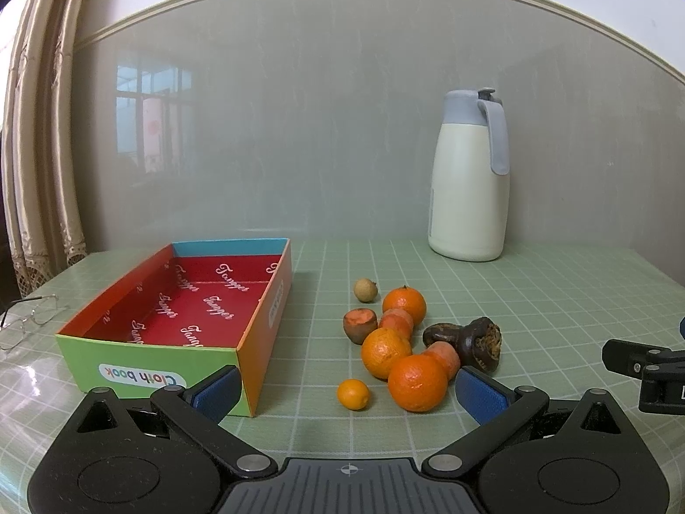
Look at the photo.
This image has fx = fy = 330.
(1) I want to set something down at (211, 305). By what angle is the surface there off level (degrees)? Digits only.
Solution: 1
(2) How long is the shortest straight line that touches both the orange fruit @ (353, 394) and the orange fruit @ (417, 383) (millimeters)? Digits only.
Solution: 14
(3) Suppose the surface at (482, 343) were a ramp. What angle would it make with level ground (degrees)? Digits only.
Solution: 45
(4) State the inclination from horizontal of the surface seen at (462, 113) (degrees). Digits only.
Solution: 89
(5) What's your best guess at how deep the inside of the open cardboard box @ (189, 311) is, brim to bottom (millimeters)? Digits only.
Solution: 58
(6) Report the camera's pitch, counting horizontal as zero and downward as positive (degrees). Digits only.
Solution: 20
